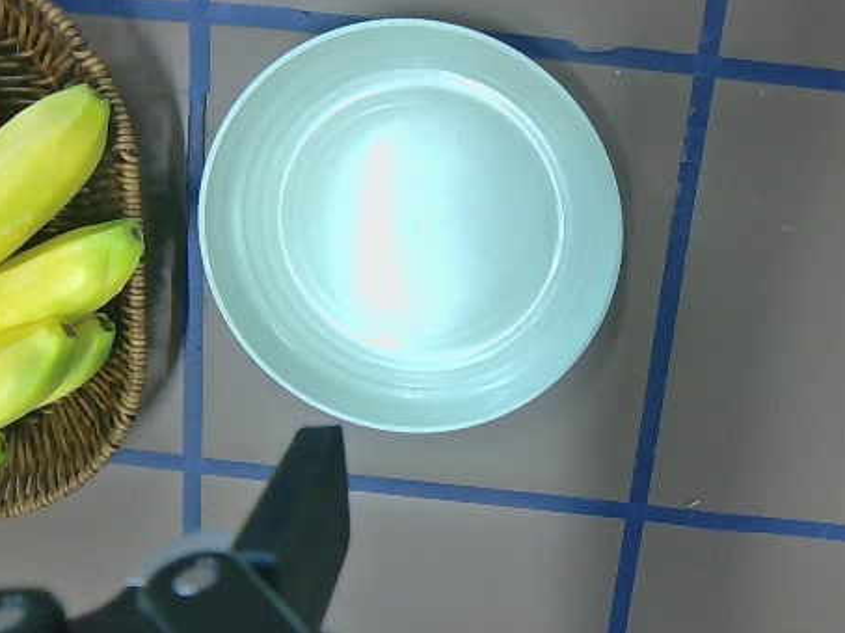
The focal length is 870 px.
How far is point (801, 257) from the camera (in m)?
0.431
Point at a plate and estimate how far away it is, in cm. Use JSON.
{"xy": [410, 220], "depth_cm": 42.2}
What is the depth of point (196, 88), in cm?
41.5
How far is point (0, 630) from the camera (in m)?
0.090
